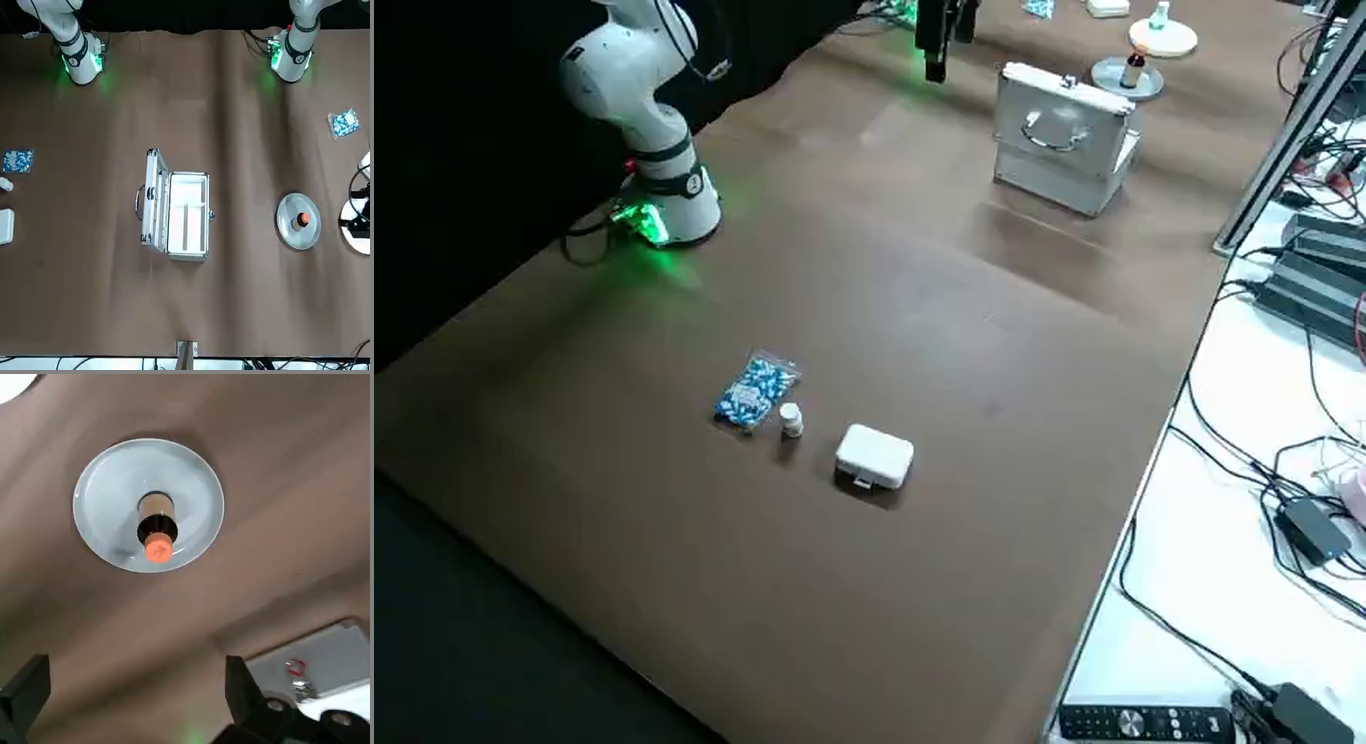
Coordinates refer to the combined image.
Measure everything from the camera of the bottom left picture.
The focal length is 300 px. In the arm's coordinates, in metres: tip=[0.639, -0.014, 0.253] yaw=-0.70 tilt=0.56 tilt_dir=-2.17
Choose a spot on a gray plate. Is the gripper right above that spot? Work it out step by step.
Gray plate: at (111, 501)
Spot straight below the gripper: (138, 474)
Error right in the picture ≈ -0.033 m
Error up in the picture ≈ -0.034 m
Picture right, in the arm's axes = (cos(yaw), sin(yaw)) = (cos(-0.70), sin(-0.70)) = (0.765, -0.644)
Picture up, in the arm's axes = (-sin(yaw), cos(yaw)) = (0.644, 0.765)
Move = error right × picture right + error up × picture up = -0.033 × (0.765, -0.644) + (-0.034) × (0.644, 0.765) = (-0.047, -0.005) m
New position = tip + move = (0.639, -0.014) + (-0.047, -0.005) = (0.592, -0.019) m
Length of the move = √((-0.047)² + (-0.005)²) = 0.047 m
Lined up (within 0.02 m)? 0.047 ≥ 0.02, so no
